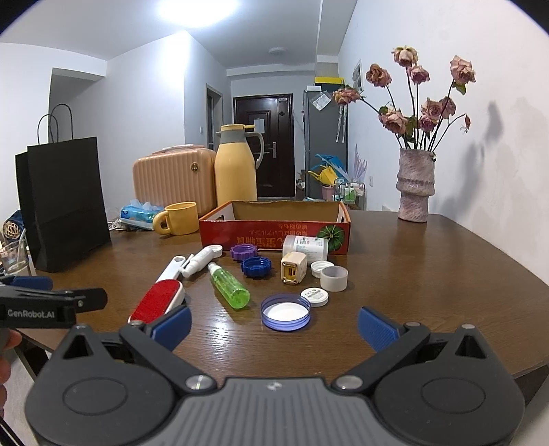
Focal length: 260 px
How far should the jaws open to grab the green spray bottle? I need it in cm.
Around 3.3 cm across.

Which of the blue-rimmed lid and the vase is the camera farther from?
The vase is the more distant one.

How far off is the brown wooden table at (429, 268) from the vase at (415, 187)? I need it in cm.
Just about 37.2 cm.

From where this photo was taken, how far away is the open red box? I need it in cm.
Roughly 52.7 cm.

